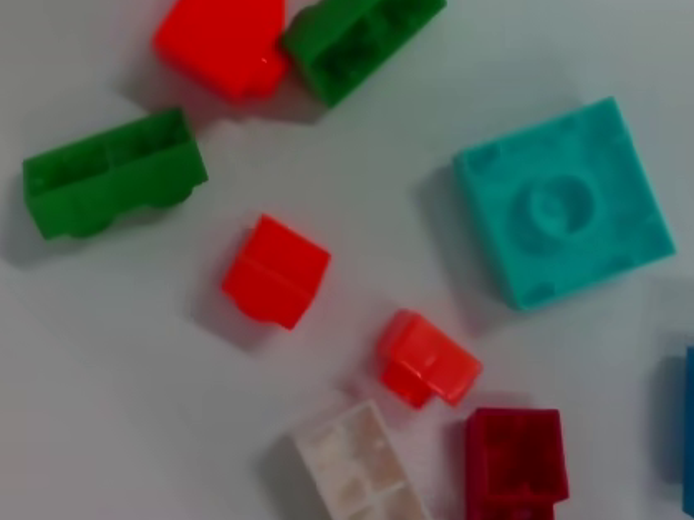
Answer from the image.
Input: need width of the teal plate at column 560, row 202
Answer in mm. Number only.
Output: 33
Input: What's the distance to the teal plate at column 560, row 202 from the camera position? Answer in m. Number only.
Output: 0.190
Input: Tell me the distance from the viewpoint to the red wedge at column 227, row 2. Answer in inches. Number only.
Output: 7.2
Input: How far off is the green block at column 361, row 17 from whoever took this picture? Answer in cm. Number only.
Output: 18.3
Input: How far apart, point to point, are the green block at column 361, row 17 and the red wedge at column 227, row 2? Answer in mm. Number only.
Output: 25
